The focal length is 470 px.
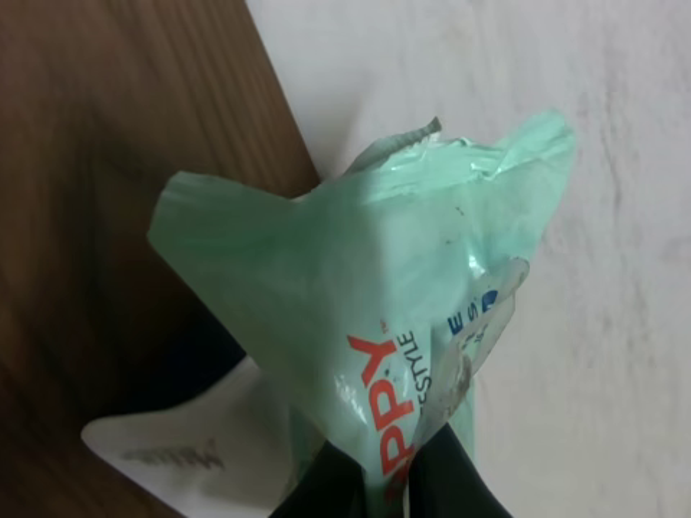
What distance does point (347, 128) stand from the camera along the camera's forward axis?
0.713 ft

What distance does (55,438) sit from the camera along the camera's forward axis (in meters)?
0.14

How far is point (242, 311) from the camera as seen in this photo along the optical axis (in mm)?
78

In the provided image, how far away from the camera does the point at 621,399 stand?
223mm

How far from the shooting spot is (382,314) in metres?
0.07

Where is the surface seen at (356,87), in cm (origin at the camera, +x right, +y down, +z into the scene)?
(0.5, -7.5, 20.4)

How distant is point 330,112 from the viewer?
0.22 m

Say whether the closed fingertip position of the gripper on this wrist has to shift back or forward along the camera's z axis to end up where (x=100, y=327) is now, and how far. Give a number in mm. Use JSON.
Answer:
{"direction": "forward", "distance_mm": 57}

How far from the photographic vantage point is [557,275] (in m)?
0.20

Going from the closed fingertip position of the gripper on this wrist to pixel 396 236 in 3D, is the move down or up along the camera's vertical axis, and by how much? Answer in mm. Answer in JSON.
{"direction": "up", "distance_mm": 38}

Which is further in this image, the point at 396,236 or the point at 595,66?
the point at 595,66

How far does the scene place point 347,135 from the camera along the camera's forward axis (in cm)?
22.0

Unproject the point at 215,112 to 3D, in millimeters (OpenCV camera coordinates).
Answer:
(-53, -60, 195)

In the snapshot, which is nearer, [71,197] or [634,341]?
[71,197]

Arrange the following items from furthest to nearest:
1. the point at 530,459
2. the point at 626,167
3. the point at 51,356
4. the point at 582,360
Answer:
the point at 530,459, the point at 582,360, the point at 626,167, the point at 51,356

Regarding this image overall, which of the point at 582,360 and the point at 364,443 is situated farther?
the point at 582,360

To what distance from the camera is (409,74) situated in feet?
0.61

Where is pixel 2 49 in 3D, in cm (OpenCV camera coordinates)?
(-9.4, -5.8, 13.5)

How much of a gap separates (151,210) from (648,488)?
0.949ft

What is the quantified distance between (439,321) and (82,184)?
125mm

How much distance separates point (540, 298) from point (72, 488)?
0.630 ft

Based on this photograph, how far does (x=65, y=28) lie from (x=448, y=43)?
12.7cm

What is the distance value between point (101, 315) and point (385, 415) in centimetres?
11.7

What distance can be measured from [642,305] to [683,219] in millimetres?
44

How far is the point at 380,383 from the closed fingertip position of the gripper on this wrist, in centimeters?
2.9

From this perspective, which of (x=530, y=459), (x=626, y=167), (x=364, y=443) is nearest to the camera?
(x=364, y=443)

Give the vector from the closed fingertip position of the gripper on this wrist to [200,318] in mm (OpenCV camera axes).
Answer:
(-60, -12, 84)
